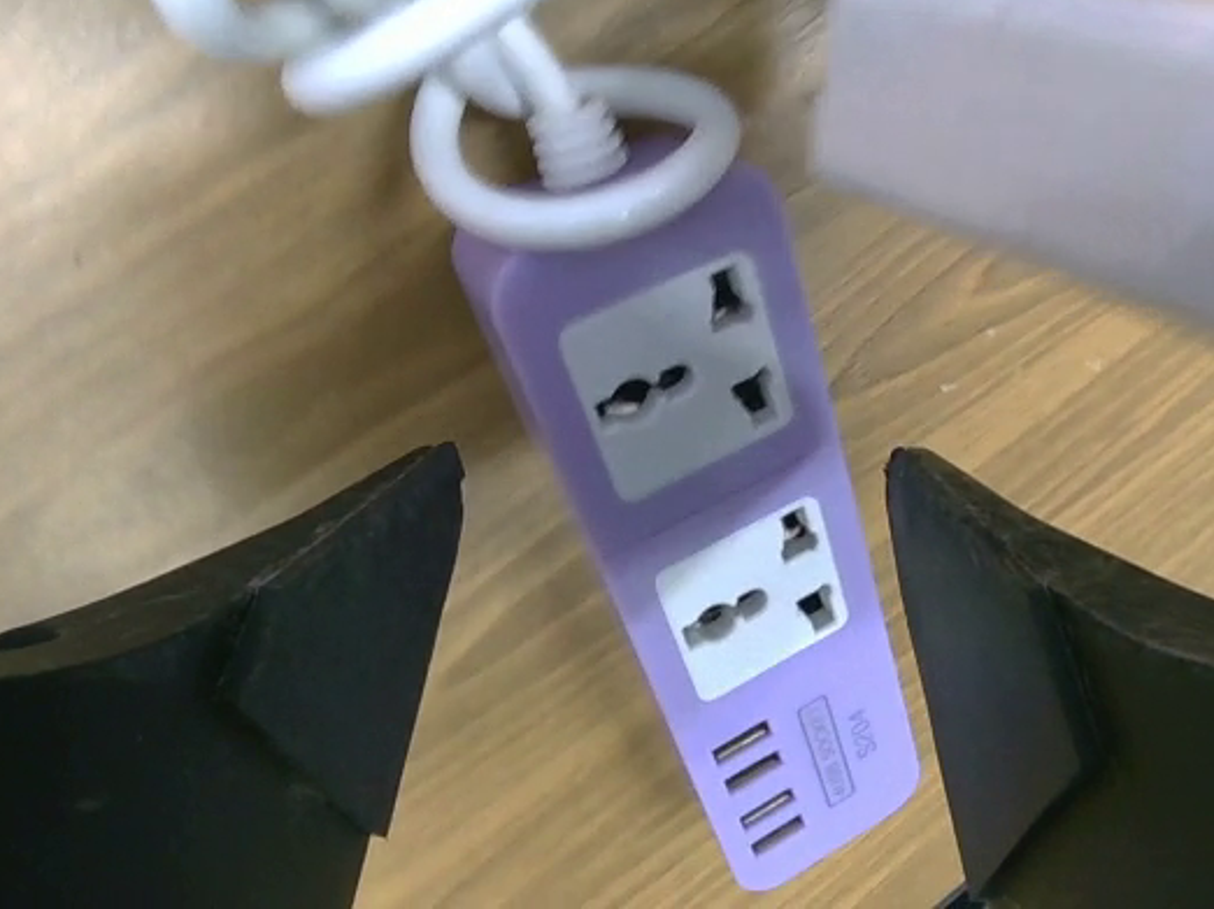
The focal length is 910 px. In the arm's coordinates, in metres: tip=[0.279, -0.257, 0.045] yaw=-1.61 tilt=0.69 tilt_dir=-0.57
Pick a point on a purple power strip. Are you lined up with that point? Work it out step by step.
Purple power strip: at (803, 756)
Where the gripper would land, going straight down: (667, 456)
Gap right in the image ≈ 0.030 m
Gap up in the image ≈ -0.074 m
Image right, in the arm's axes = (cos(yaw), sin(yaw)) = (cos(-1.61), sin(-1.61)) = (-0.039, -0.999)
Image up, in the arm's axes = (-sin(yaw), cos(yaw)) = (0.999, -0.039)
Move = gap right * image right + gap up * image up = 0.030 * (-0.039, -0.999) + (-0.074) * (0.999, -0.039) = (-0.075, -0.027) m
New position = tip + move = (0.279, -0.257) + (-0.075, -0.027) = (0.204, -0.284) m
Distance to move = sqrt((-0.075)^2 + (-0.027)^2) = 0.080 m
Lined up (within 0.02 m)? 0.080 >= 0.02, so no
